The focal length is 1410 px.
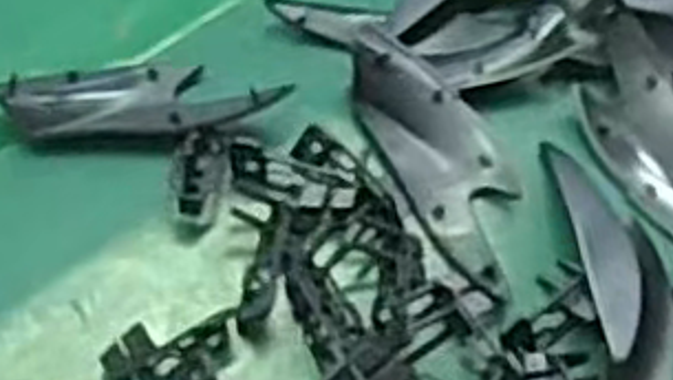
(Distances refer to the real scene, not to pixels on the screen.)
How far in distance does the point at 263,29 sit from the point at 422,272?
0.340 feet

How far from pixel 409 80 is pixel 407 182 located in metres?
0.034

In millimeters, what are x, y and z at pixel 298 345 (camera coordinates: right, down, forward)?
(-12, 48, 433)

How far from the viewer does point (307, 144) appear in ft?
1.474

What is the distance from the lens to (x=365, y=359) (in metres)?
0.406

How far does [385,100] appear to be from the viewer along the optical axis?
18.13 inches

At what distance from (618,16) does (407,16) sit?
71 millimetres

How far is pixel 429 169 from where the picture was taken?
1.501 feet

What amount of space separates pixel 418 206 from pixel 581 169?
0.056m

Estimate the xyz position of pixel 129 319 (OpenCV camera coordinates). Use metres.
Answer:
(-0.063, 0.039, 0.427)

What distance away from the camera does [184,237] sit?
0.453 meters

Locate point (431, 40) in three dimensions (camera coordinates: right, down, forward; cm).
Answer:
(3.3, -5.1, 48.6)

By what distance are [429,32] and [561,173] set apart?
0.224 ft

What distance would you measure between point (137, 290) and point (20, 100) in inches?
2.84

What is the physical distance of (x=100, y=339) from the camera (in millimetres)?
424

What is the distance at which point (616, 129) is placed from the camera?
18.58 inches

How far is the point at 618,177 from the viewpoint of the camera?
1.523 feet

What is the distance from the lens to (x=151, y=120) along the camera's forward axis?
45.8 centimetres
